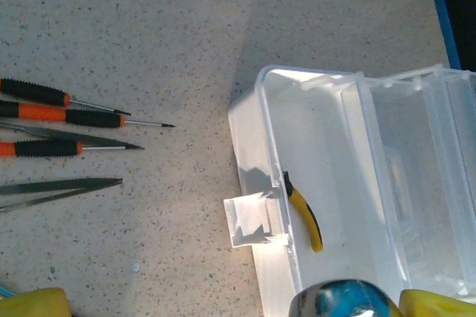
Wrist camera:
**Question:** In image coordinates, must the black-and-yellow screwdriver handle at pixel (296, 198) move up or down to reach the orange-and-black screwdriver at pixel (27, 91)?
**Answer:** up

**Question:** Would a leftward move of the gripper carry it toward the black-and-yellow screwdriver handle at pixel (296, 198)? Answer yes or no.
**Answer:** No.

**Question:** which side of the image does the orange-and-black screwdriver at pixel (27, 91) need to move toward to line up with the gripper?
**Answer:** right

